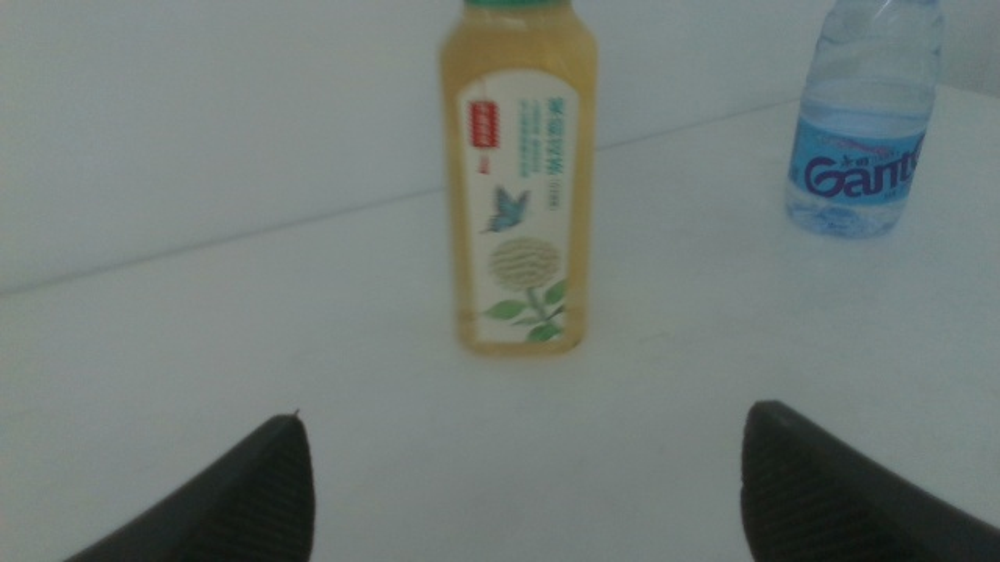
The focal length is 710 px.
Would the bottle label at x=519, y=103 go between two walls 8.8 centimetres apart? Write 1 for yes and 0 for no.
1
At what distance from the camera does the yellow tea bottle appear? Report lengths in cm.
24.9
